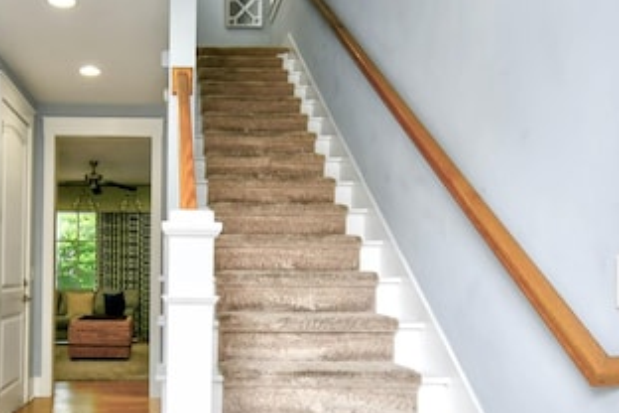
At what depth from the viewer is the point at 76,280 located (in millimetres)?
10607

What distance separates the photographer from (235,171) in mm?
3558

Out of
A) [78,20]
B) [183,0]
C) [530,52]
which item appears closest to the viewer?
[530,52]

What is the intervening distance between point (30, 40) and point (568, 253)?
3.38 meters

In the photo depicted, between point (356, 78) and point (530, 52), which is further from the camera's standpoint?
point (356, 78)

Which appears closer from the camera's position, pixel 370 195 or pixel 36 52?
pixel 370 195

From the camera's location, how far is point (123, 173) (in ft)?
30.7

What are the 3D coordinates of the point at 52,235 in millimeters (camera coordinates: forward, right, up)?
(5149, -2227, -244)

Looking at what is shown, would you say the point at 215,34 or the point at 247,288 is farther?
the point at 215,34

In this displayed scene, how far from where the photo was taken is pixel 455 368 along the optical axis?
232cm

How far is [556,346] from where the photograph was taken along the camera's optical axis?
178 cm

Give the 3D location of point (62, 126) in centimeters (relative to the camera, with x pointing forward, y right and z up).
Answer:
(517, -212, 69)

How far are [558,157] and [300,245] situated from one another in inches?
56.7

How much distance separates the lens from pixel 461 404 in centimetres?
223

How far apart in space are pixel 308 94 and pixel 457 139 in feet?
7.53

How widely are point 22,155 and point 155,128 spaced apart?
1144 mm

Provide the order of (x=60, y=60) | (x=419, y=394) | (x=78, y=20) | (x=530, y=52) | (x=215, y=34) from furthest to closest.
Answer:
(x=215, y=34), (x=60, y=60), (x=78, y=20), (x=419, y=394), (x=530, y=52)

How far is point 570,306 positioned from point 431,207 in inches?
36.7

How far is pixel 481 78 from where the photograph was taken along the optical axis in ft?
7.43

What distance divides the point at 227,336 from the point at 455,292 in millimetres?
887

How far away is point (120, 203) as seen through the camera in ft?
35.3

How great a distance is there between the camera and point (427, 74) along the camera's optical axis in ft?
8.86

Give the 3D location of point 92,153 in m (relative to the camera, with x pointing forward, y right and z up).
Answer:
(7.77, -2.79, 0.67)
